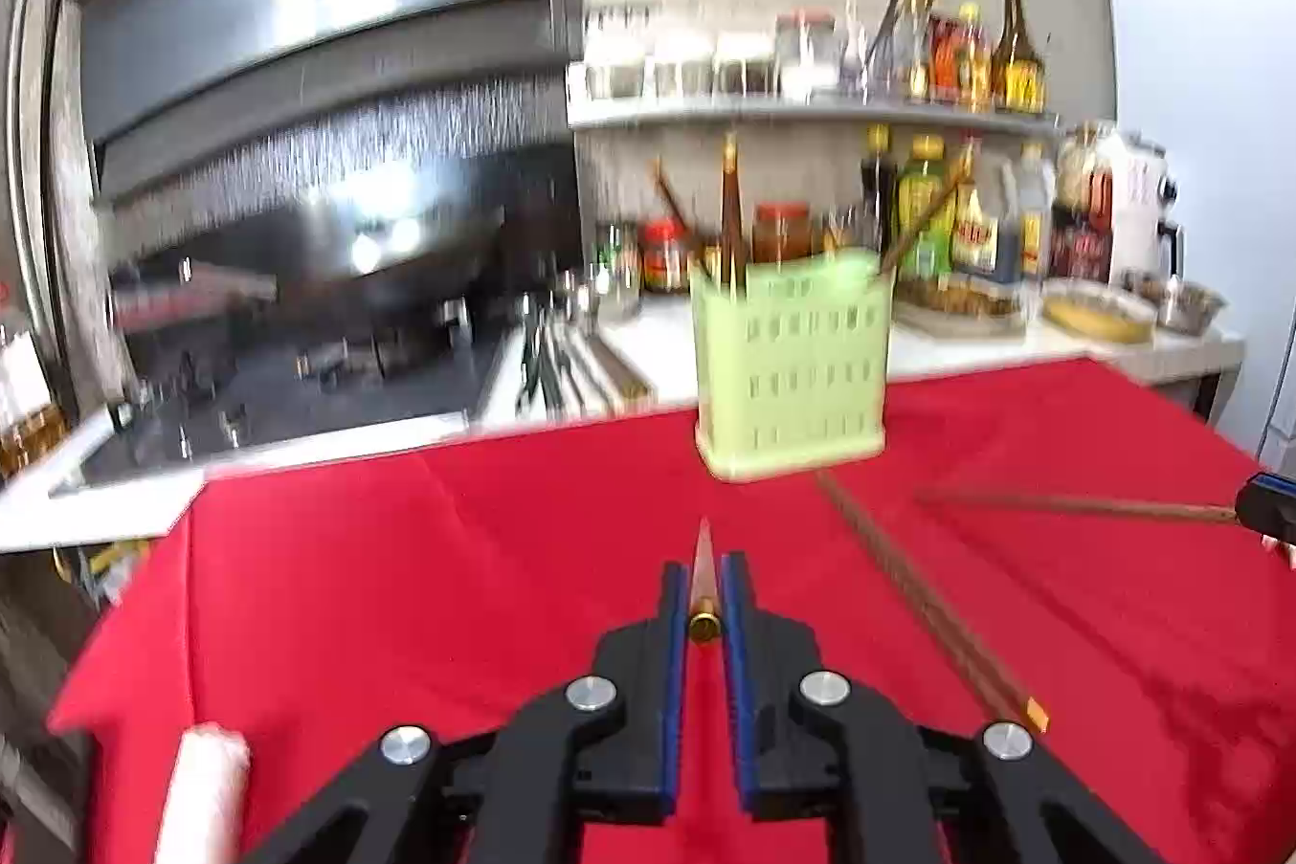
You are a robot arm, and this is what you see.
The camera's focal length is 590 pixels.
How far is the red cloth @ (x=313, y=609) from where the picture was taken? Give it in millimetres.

Measured from the camera, the red cloth @ (x=313, y=609) is 305 mm away.

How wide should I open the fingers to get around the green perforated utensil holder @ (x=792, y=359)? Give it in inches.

The green perforated utensil holder @ (x=792, y=359) measures 5.4 in across.

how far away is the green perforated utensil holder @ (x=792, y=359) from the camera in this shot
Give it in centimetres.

The camera sees the green perforated utensil holder @ (x=792, y=359) at a depth of 39.4 cm.

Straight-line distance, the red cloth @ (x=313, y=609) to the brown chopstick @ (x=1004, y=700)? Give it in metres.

In the real scene, the red cloth @ (x=313, y=609) and the brown chopstick @ (x=1004, y=700) are separated by 0.394 m, point to point.

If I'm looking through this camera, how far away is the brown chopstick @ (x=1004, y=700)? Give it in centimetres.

Along the camera's viewing axis, the brown chopstick @ (x=1004, y=700) is 23.0 cm out.

